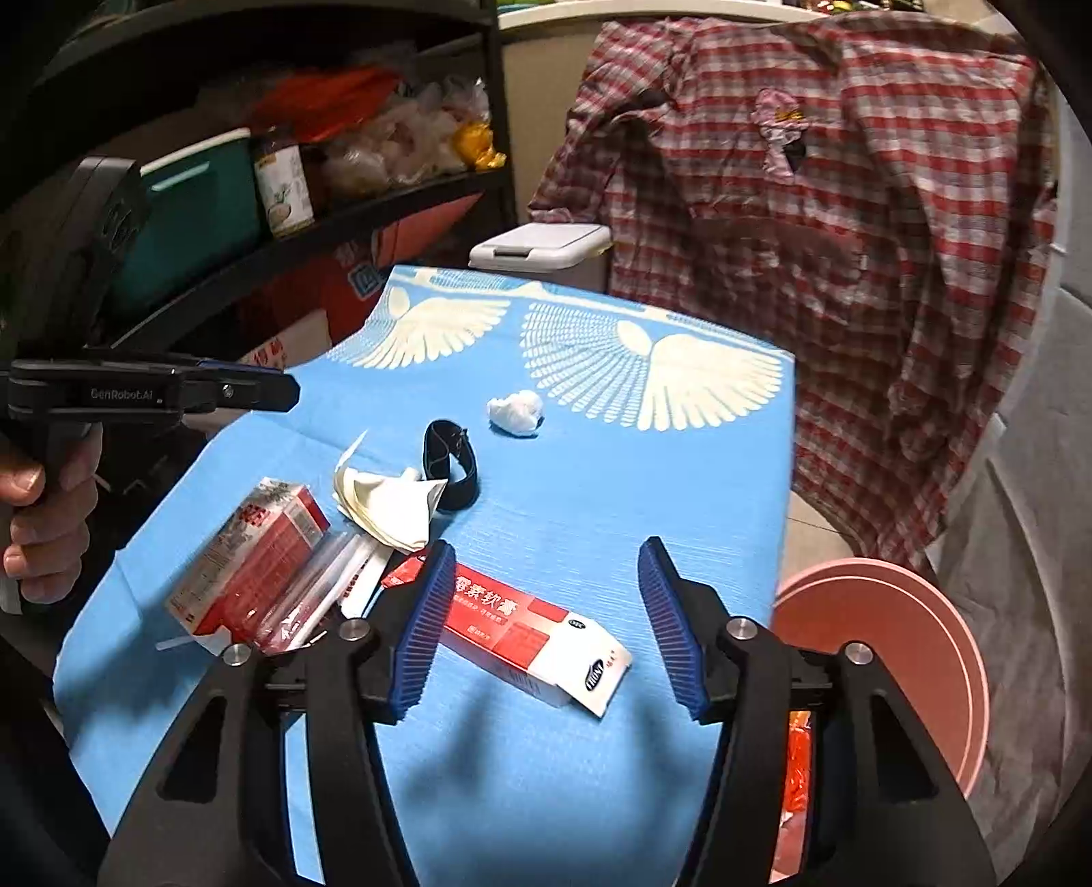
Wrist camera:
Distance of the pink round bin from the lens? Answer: approx. 0.253 m
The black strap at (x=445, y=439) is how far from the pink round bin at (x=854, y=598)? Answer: approx. 0.344 m
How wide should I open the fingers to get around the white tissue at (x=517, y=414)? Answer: approx. 0.040 m
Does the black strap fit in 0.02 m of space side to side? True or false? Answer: false
